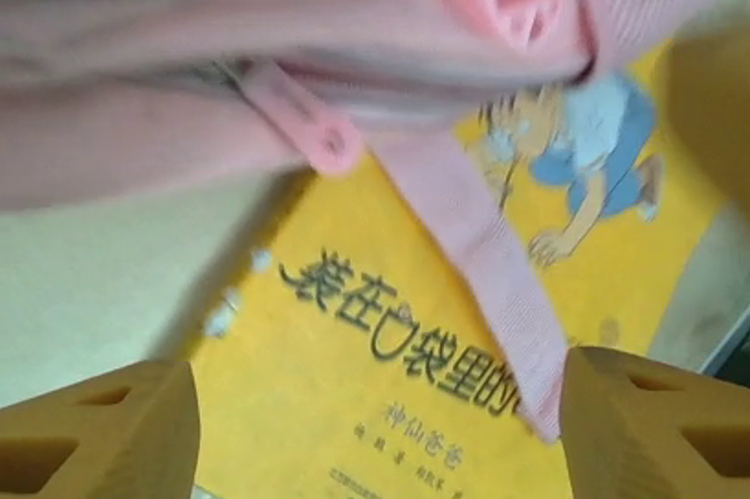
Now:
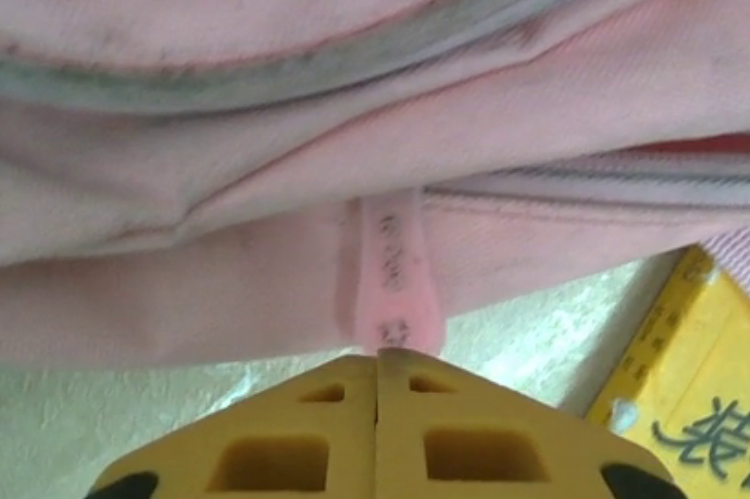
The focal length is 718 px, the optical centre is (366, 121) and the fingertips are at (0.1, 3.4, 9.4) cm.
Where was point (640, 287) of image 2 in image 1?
[266, 194]
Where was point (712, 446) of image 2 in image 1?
[318, 285]
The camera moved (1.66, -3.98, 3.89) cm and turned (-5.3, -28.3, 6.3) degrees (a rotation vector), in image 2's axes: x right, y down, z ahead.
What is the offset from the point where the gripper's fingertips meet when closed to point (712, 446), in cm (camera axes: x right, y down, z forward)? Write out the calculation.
Match in image 1: (318, 285)
Lens distortion: small
Corrected for the turn = (318, 285) rotated by (5.3, 28.3, -6.3) degrees = (707, 212)
Shift in y = 212 - 446 = -234 px
Pixels from centre = 212 - 121 = 91 px
Depth = (focal length × move down - pixels from centre × move ahead) / shift = (718 × (-3.98) - 91 × 3.89) / (-234) = (-2857.64 - 353.99) / (-234) = -3211.63 / (-234) = 13.7 cm
Right of the camera = (x - centre x) × depth / focal length = (712 - 366) × 13.7 / 718 = 6.6 cm
Down from the camera = (y - centre y) × depth / focal length = (446 - 121) × 13.7 / 718 = 6.2 cm
Offset = (right, down, depth) - fingertips = (6.6, 6.2, 13.7) - (0.1, 3.4, 9.4) = (6.5, 2.8, 4.3) cm
Would closing now pinch that exact spot? no
